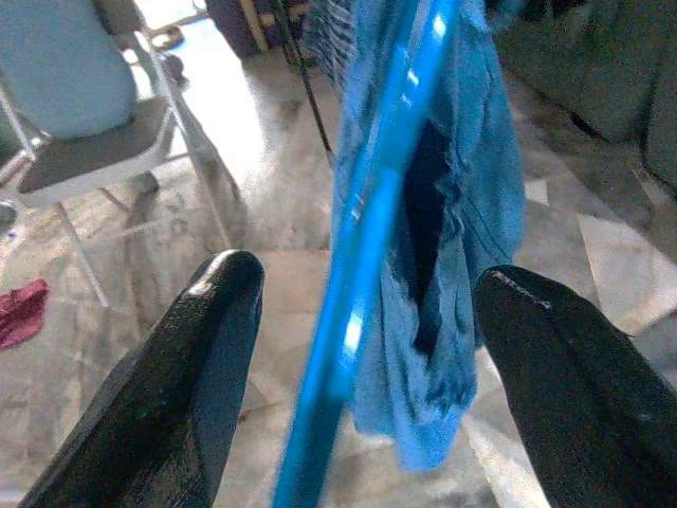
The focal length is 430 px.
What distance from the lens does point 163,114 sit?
1.03 m

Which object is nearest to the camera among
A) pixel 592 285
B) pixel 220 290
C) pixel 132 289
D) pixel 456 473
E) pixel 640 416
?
pixel 640 416

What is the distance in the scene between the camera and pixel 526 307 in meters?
0.08

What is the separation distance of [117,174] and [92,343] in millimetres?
444

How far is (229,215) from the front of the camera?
1.30 meters

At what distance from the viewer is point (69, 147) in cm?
101.1

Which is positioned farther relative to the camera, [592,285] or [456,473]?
[592,285]

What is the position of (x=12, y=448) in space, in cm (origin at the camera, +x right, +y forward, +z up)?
(-72.4, 93.0, -42.4)

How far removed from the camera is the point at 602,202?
42.17 inches

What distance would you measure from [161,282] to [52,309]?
0.32 metres

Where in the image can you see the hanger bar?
(360, 266)

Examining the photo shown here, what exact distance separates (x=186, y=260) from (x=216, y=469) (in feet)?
3.90

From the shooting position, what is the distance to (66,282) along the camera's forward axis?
1.22 meters

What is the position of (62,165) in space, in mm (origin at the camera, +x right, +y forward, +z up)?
(-633, 955, 202)

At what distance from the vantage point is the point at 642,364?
0.204ft

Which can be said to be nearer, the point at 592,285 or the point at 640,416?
the point at 640,416

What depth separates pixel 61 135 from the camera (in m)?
1.02

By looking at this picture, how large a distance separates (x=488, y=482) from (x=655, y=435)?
2.684 feet
